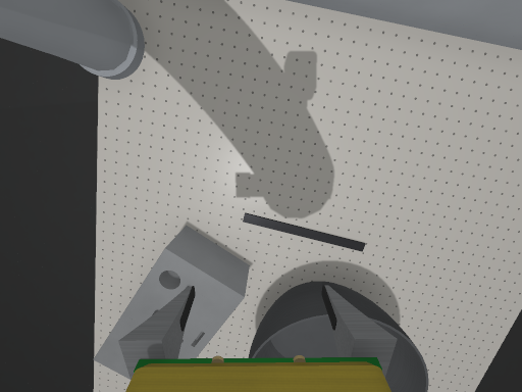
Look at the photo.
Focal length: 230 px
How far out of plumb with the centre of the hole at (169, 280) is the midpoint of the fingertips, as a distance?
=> roughly 14cm
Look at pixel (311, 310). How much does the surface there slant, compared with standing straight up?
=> roughly 3 degrees
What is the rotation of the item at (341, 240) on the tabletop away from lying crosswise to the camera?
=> roughly 14 degrees
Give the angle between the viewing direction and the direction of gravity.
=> roughly 15 degrees
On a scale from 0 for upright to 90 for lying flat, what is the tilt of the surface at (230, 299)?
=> roughly 90 degrees
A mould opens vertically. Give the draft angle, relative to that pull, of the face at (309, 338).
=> roughly 90 degrees
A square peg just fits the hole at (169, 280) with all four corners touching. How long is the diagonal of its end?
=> roughly 3cm
